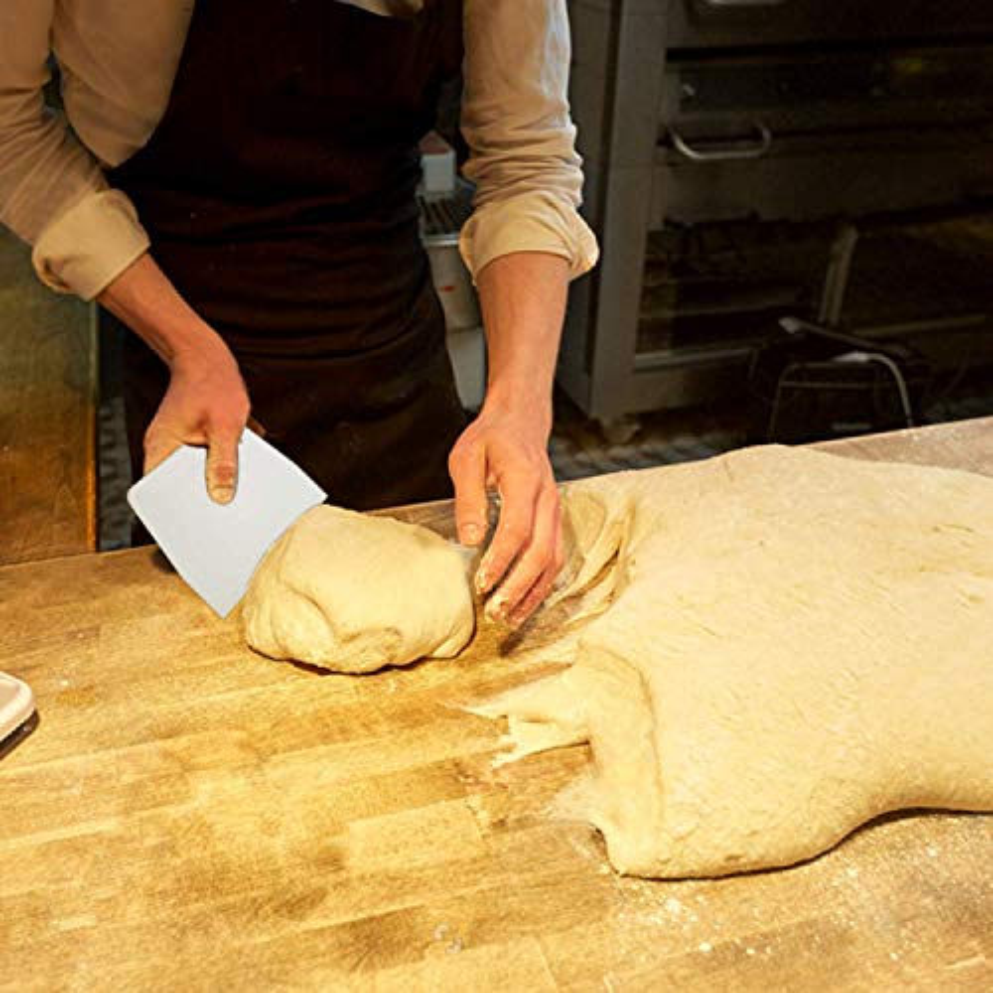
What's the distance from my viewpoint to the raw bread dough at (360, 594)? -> Approx. 1.24 metres.
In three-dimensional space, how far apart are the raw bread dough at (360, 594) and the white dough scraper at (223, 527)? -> Approx. 0.14 metres.
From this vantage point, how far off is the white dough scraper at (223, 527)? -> Approx. 1.31 metres.
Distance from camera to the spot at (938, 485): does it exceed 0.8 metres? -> Yes.
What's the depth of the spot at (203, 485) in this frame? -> Approx. 1.29 metres.
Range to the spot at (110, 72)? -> Approx. 1.36 metres.
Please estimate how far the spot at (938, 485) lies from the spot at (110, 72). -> Approx. 0.77 metres.
